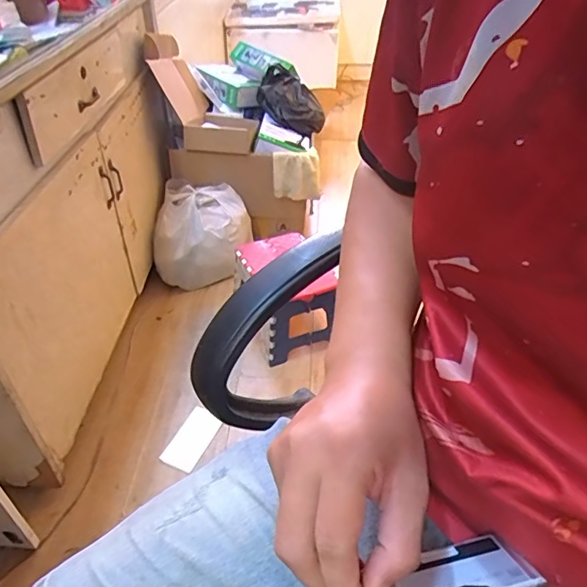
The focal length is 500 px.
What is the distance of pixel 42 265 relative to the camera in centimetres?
95.3

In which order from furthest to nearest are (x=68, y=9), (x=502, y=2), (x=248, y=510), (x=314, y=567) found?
(x=68, y=9) → (x=248, y=510) → (x=314, y=567) → (x=502, y=2)

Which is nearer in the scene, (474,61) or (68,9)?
(474,61)

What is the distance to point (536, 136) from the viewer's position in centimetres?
22.7

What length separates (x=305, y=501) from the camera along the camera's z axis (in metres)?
0.256

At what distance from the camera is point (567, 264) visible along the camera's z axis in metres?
0.231

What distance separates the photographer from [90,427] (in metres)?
1.144

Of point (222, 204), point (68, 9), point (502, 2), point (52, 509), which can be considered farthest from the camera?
point (222, 204)

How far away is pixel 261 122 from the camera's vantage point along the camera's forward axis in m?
1.687

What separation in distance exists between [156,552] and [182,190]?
4.528ft

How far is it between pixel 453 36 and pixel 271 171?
138.8 cm

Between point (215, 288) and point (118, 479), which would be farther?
point (215, 288)

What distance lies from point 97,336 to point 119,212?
0.328 metres

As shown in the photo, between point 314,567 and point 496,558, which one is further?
point 496,558

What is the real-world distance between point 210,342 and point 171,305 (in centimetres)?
102.4

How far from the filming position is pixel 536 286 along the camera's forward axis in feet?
0.801

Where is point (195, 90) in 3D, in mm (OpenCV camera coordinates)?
(-343, -697, 1763)

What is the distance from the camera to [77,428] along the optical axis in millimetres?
1125

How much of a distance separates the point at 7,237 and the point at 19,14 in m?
0.532

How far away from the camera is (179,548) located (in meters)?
0.376

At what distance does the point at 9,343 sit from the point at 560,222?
0.870 meters

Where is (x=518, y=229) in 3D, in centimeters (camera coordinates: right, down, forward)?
(10.8, -3.0, 24.6)

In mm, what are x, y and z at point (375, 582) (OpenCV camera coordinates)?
(43, 152, 253)
